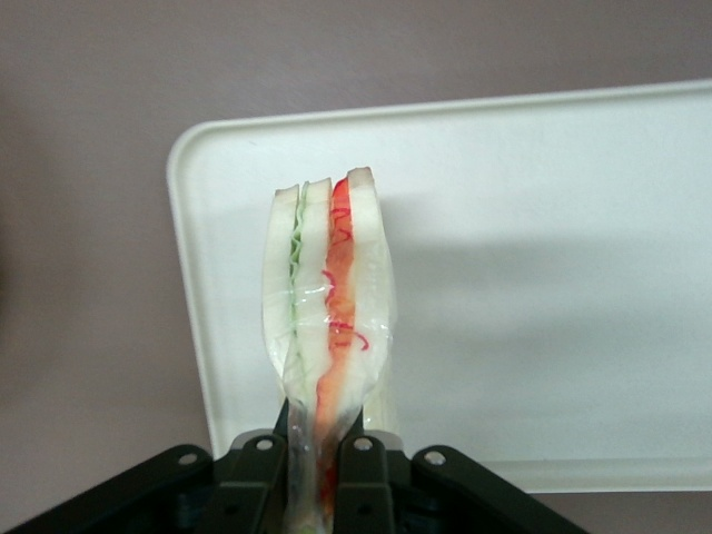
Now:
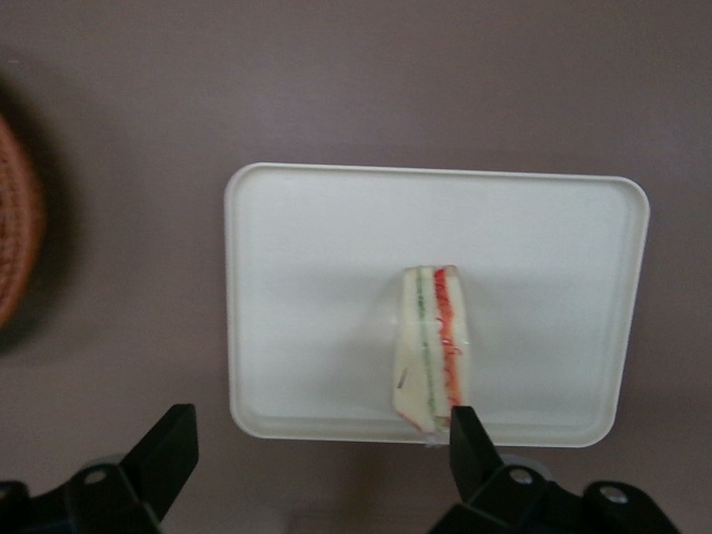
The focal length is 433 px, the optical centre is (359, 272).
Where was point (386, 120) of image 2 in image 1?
[385, 40]
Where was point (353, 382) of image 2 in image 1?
hidden
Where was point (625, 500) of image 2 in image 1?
on the gripper
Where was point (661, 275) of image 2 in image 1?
out of view
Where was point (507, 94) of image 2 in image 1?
out of view
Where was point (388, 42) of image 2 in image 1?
out of view
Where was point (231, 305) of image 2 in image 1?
[202, 325]
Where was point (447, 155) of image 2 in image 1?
[481, 81]
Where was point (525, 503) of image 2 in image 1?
on the gripper
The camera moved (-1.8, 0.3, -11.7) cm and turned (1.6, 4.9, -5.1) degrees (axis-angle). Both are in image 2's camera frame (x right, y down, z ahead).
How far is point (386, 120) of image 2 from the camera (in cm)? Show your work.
Same point in image 1: (385, 40)
Lens distortion: small
Corrected for the turn = (385, 40) rotated by (-1.6, -4.9, 5.1) degrees = (367, 58)
Disparity in y = 58 - 120 = -62 px
Pixels from centre = 58 - 272 = -214 px
Depth = (focal length · move down - pixels from centre · move ahead) / disparity = (433 · 0.3 - (-214) · (-11.7)) / (-62) = (129.9 - 2503.8) / (-62) = -2373.9 / (-62) = 38.3 cm
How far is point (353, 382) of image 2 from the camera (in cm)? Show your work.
Same point in image 1: hidden, so can't triangulate
Estimated depth ≈ 42.5 cm
